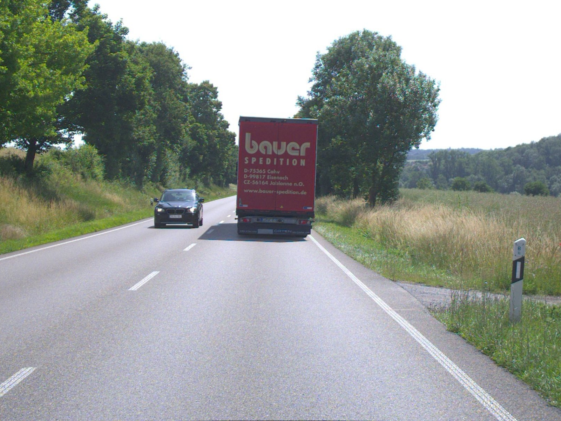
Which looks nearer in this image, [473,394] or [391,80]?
[473,394]

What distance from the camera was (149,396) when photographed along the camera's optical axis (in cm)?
884

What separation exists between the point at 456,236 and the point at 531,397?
18770 millimetres

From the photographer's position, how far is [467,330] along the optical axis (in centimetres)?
1302

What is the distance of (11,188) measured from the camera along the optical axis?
155 feet

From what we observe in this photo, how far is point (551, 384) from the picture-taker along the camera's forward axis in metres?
9.28

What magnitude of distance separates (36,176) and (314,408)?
48035 mm

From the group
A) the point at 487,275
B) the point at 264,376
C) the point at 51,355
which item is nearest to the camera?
the point at 264,376

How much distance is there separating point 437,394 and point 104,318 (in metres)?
5.94

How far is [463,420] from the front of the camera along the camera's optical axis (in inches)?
318

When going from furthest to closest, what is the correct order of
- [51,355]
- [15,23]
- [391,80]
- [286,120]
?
[391,80]
[286,120]
[15,23]
[51,355]

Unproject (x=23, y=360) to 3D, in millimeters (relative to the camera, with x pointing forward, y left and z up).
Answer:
(10588, 2264, -1316)

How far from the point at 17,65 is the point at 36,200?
15.4 m

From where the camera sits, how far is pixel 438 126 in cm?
6019

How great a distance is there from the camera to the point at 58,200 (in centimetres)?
5081

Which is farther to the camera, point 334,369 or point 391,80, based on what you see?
point 391,80

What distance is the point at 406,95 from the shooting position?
192ft

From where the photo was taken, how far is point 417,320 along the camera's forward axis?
1442 cm

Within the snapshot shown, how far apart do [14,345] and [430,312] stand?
599 cm

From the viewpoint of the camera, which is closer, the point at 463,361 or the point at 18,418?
the point at 18,418

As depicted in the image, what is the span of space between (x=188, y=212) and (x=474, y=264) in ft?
82.2

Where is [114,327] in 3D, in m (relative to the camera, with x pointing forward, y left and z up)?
(13.19, 1.82, -1.27)

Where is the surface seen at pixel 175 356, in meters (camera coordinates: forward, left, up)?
(10.87, 0.95, -1.32)
